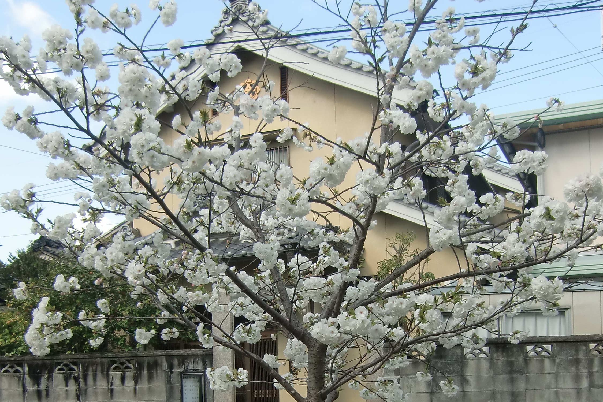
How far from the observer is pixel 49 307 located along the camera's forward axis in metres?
6.55

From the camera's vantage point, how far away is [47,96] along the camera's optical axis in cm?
502

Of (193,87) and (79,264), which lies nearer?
(193,87)

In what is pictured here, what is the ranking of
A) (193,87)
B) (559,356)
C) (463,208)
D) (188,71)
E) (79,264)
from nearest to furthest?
(463,208) → (193,87) → (559,356) → (79,264) → (188,71)

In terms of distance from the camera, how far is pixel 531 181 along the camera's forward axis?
11.9 meters

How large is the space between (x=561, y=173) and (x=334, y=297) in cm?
649

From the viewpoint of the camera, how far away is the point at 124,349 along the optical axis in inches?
402

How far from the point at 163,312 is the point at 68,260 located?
4930mm

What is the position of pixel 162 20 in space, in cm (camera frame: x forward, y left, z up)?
(577, 142, 185)

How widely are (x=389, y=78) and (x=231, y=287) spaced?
9.76 feet

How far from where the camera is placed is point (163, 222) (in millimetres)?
6820

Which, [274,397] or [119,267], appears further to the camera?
[274,397]

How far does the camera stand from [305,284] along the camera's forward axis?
21.2 ft

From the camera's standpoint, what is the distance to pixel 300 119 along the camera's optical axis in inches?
510

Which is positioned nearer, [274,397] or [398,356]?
[398,356]

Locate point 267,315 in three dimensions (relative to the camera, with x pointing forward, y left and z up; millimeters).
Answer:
(7168, 432, -1456)

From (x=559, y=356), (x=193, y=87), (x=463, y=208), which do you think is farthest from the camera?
(x=559, y=356)

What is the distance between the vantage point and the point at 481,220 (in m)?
7.41

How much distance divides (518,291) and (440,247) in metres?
1.34

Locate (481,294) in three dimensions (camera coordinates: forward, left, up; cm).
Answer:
(779, -249, -130)

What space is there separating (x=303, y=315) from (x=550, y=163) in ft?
18.7

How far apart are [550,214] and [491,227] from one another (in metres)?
0.88

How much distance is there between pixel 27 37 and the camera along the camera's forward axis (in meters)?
5.11
